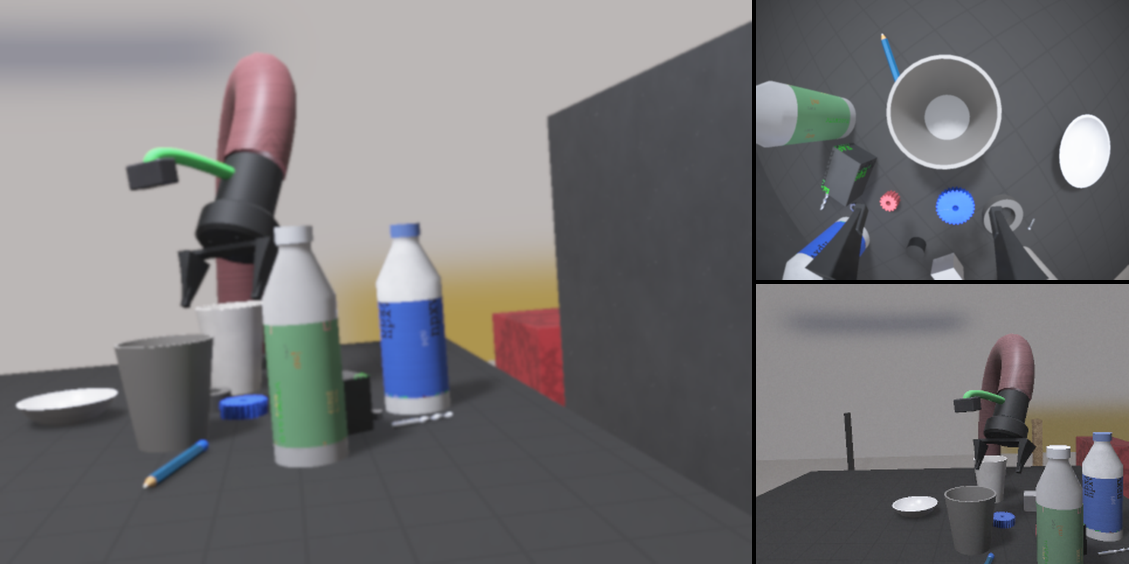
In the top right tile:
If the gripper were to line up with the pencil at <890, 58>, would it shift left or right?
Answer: Left, I think.
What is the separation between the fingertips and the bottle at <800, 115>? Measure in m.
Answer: I'd put it at 0.135 m.
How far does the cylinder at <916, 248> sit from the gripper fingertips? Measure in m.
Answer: 0.149 m.
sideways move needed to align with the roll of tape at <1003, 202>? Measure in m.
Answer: Probably 0.087 m right.
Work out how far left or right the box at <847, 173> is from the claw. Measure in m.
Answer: It's 0.098 m left.
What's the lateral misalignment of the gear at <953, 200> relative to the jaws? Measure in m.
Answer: Close to 0.023 m right.
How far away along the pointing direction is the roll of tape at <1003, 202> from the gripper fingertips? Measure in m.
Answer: 0.062 m.
